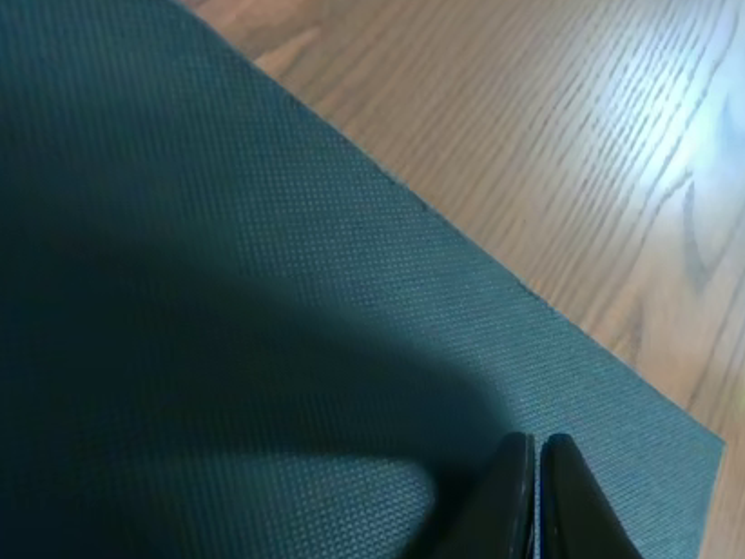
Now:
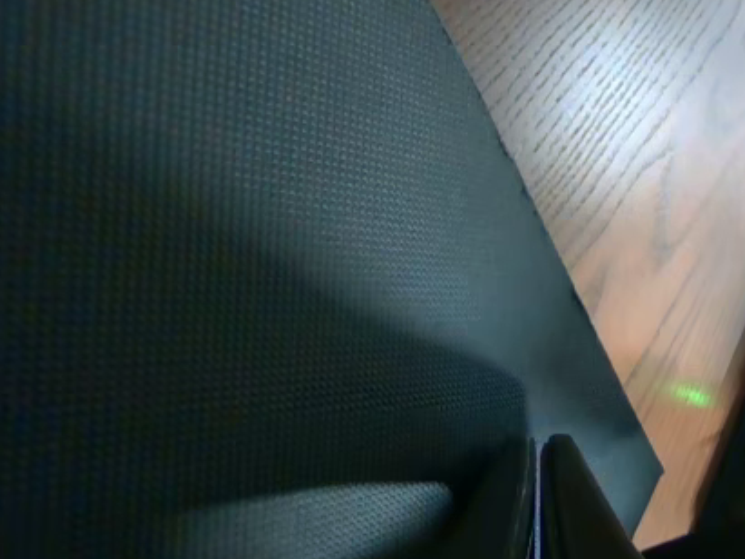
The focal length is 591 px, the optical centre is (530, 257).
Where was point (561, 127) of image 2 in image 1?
[568, 184]
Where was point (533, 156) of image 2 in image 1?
[545, 217]
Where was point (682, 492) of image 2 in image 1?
out of view
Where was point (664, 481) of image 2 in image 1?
out of view
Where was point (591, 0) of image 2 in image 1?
[576, 64]
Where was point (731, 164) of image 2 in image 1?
out of view
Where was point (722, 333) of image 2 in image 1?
out of view
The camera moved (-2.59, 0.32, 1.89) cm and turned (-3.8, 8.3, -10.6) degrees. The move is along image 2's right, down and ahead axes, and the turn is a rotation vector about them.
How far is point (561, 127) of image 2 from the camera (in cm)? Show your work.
Match in image 1: (568, 184)
Lens distortion: small
Without the rotation = (568, 184) rotated by (3.8, -8.3, 10.6) degrees = (499, 144)
Disparity in x = 499 - 561 = -62 px
Pixels from centre = 499 - 530 = -31 px
Depth = (focal length * move right - pixels from centre * move ahead) / disparity = (591 * (-2.59) - (-31) * 1.89) / (-62) = (-1530.69 - (-58.59)) / (-62) = -1472.1 / (-62) = 23.7 cm
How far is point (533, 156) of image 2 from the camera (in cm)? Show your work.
Match in image 1: (545, 217)
Lens distortion: small
Without the rotation = (545, 217) rotated by (3.8, -8.3, 10.6) degrees = (470, 173)
Disparity in x = 470 - 533 = -63 px
Pixels from centre = 470 - 530 = -60 px
Depth = (focal length * move right - pixels from centre * move ahead) / disparity = (591 * (-2.59) - (-60) * 1.89) / (-63) = (-1530.69 - (-113.4)) / (-63) = -1417.29 / (-63) = 22.5 cm
